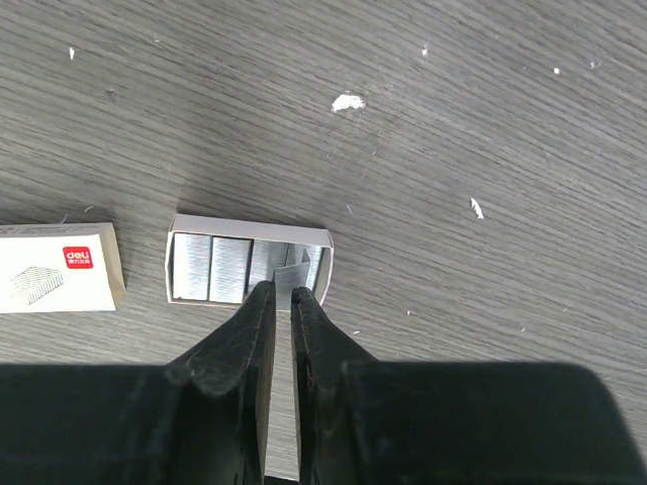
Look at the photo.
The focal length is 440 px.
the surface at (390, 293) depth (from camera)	0.18 m
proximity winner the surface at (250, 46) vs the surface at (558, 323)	The surface at (250, 46)
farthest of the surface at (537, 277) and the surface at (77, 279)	The surface at (537, 277)
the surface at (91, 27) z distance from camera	0.12 m
